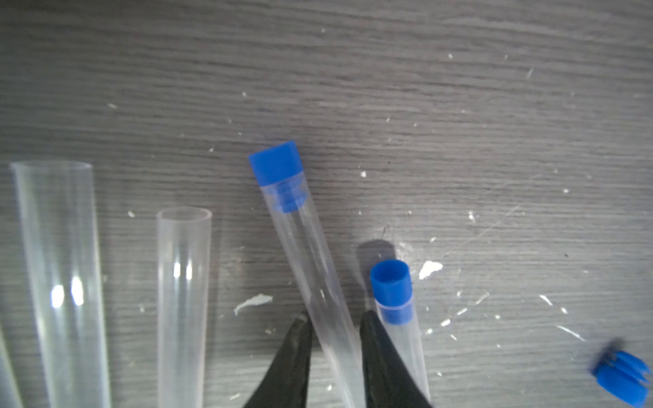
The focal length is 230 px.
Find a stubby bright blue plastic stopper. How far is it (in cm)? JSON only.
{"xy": [391, 272], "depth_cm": 9.0}
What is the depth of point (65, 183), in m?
0.077
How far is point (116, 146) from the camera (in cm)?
7.6
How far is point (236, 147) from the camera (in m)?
0.081
